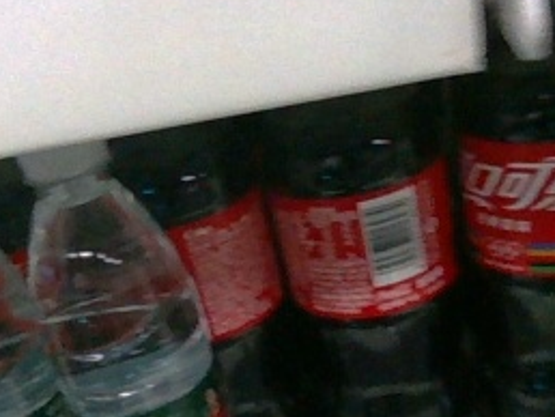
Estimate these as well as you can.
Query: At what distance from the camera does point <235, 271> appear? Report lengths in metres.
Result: Approximately 0.370 metres.
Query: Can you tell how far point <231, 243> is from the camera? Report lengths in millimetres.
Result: Somewhere near 366 millimetres.
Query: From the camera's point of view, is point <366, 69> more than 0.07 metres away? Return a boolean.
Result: true
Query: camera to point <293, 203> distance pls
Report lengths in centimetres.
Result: About 35.8 centimetres.
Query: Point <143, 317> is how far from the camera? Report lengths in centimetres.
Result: Around 31.3 centimetres.
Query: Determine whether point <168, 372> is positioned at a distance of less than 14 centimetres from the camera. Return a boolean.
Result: false
